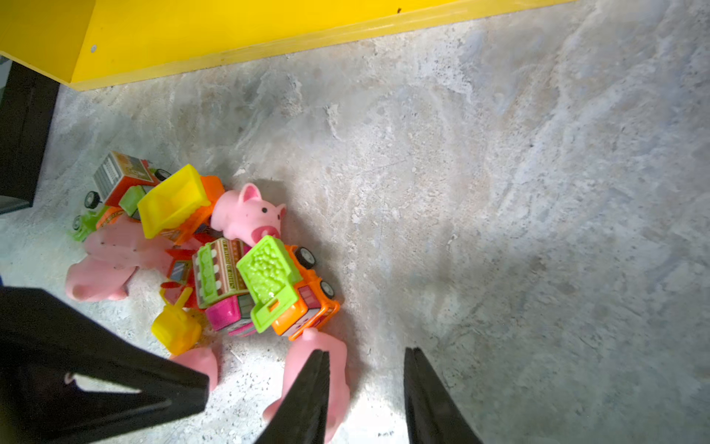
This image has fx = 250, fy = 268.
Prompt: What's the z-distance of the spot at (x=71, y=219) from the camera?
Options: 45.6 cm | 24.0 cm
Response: 24.0 cm

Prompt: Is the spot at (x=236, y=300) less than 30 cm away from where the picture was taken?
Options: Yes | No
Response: Yes

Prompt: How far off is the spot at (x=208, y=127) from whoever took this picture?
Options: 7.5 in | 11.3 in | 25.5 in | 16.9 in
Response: 7.5 in

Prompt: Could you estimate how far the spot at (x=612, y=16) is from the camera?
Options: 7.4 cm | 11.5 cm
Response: 11.5 cm

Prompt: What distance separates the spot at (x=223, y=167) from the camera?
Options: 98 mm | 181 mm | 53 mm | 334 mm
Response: 181 mm

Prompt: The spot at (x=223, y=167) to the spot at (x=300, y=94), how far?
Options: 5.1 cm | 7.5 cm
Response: 7.5 cm

